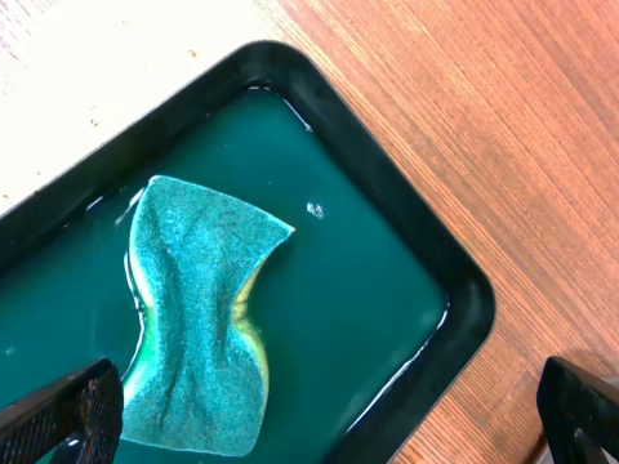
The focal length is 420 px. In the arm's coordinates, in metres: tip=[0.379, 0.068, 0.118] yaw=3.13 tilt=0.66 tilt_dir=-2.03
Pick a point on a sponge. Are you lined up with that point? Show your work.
Sponge: at (205, 237)
Going straight down, the gripper lands at: (250, 329)
Error right in the picture ≈ -0.024 m
Error up in the picture ≈ 0.042 m
Picture right, in the arm's axes = (cos(yaw), sin(yaw)) = (cos(3.13), sin(3.13)) = (-1.000, 0.012)
Picture up, in the arm's axes = (-sin(yaw), cos(yaw)) = (-0.012, -1.000)
Move = error right × picture right + error up × picture up = -0.024 × (-1.000, 0.012) + 0.042 × (-0.012, -1.000) = (0.023, -0.042) m
Goal = tip + move = (0.379, 0.068) + (0.023, -0.042) = (0.402, 0.026) m
Distance to move = √(0.023² + (-0.042)²) = 0.048 m
Lined up (within 0.02 m)? 0.048 ≥ 0.02, so no
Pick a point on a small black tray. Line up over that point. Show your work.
Small black tray: at (266, 65)
Going straight down, the gripper lands at: (250, 329)
Error right in the picture ≈ 0.000 m
Error up in the picture ≈ 0.132 m
Picture right, in the arm's axes = (cos(yaw), sin(yaw)) = (cos(3.13), sin(3.13)) = (-1.000, 0.012)
Picture up, in the arm's axes = (-sin(yaw), cos(yaw)) = (-0.012, -1.000)
Move = error right × picture right + error up × picture up = 0.000 × (-1.000, 0.012) + 0.132 × (-0.012, -1.000) = (-0.002, -0.132) m
Goal = tip + move = (0.379, 0.068) + (-0.002, -0.132) = (0.377, -0.064) m
Distance to move = √((-0.002)² + (-0.132)²) = 0.132 m
Lined up before the move (within 0.02 m)? 0.132 ≥ 0.02, so no
